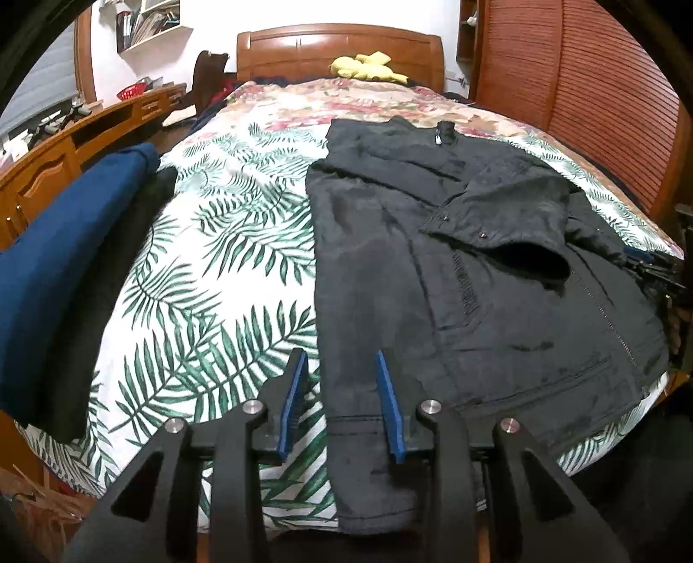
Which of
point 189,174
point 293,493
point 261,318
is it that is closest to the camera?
point 293,493

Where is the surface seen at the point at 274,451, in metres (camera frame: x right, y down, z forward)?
(-0.019, 0.044, 0.060)

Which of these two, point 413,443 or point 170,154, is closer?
point 413,443

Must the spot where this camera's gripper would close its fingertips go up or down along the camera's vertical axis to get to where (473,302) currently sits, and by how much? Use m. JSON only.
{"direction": "up", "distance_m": 0.026}

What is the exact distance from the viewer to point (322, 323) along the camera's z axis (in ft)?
0.453

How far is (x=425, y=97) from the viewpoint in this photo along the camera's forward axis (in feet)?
3.944

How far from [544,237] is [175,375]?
279mm

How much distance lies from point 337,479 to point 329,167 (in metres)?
0.338

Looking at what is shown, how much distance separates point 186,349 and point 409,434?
0.478 feet

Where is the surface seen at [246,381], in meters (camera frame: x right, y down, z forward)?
(-0.055, 0.052, 0.135)

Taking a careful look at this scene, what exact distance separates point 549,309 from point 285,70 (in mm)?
1918

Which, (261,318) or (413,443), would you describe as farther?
(261,318)

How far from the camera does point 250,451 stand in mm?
59

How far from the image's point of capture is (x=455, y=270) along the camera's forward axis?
0.178 m

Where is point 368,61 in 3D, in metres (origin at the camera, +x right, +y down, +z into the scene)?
(0.157, -1.473, 1.252)

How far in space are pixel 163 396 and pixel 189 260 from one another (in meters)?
0.129

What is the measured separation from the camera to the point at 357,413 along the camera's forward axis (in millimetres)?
114

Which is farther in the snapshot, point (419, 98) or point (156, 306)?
point (419, 98)

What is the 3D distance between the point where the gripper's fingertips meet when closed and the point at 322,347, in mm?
12

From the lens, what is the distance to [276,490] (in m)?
0.098

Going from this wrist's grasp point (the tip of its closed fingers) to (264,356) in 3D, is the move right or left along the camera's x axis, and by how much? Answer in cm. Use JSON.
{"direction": "left", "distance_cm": 4.6}

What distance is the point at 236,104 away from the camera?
3.278ft

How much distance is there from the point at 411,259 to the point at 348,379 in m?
0.099

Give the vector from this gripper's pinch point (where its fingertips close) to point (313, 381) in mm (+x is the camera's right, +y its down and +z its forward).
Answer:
(-16, 14, 3)

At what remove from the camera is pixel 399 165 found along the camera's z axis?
0.342 meters

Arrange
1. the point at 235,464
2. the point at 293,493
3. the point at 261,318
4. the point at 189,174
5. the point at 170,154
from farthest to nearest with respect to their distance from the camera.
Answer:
the point at 170,154 → the point at 189,174 → the point at 261,318 → the point at 293,493 → the point at 235,464

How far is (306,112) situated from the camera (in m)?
0.761
